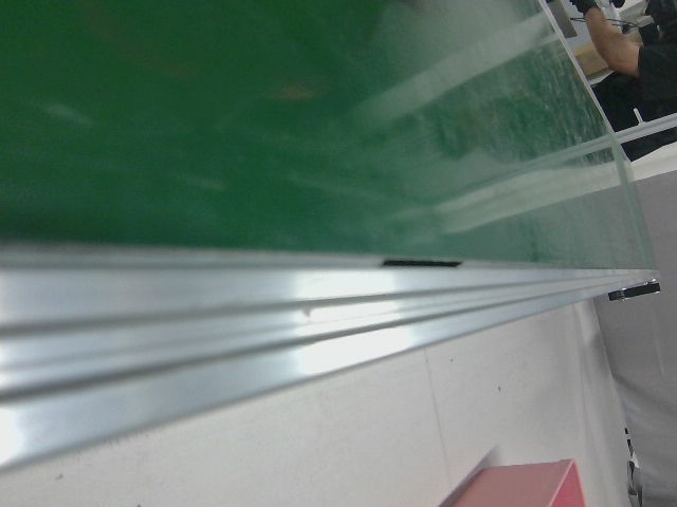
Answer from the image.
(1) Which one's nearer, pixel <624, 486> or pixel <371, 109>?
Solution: Pixel <371, 109>.
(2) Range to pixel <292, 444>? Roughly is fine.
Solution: 0.36 m.
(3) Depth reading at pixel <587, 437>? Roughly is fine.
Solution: 1.09 m.
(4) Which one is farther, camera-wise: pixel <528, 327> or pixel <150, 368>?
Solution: Pixel <528, 327>.
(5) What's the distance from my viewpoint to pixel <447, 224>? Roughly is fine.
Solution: 0.15 m.
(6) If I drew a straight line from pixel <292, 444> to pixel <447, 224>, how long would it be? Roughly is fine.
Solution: 0.27 m.
